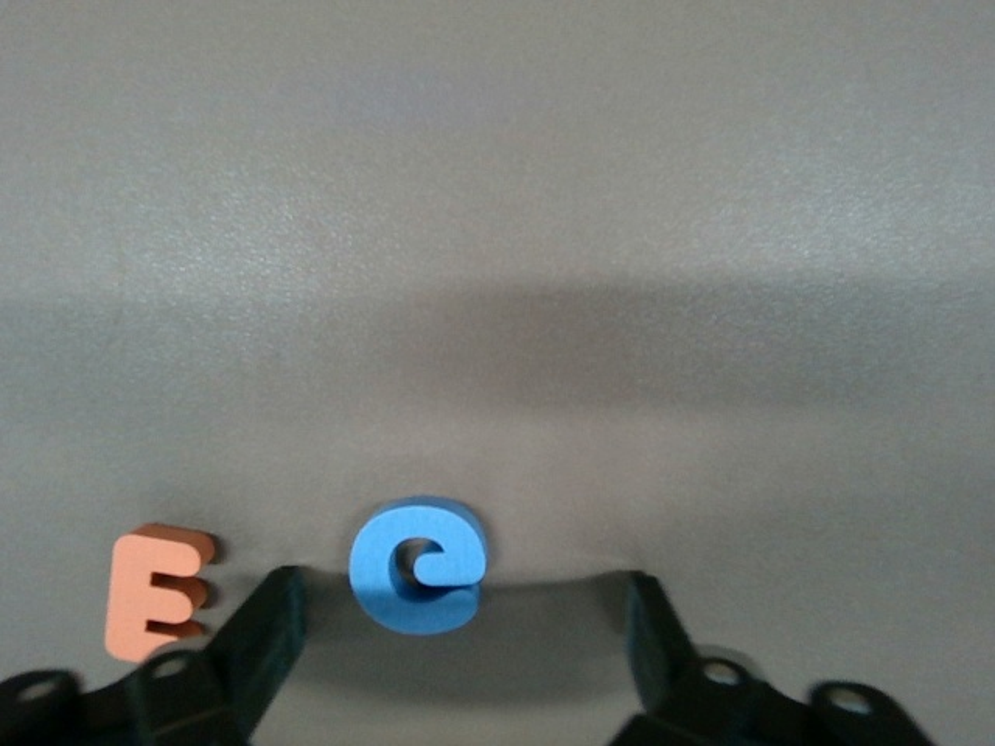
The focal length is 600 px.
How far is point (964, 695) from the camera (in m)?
0.15
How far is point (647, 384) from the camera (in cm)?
14.1
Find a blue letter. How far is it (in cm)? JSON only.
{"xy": [437, 605], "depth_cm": 14.1}
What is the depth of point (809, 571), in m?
0.15
